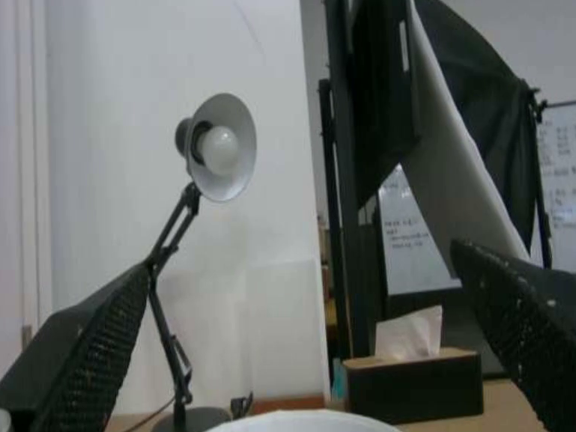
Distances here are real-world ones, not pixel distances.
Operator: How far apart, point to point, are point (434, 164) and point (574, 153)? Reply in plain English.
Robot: Point (434, 164) and point (574, 153) are 2.330 meters apart.
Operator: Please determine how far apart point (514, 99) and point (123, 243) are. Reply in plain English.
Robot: The direct distance between point (514, 99) and point (123, 243) works out to 1.114 meters.
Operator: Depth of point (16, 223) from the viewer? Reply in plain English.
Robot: From the viewpoint of this photo, point (16, 223) is 0.682 meters away.
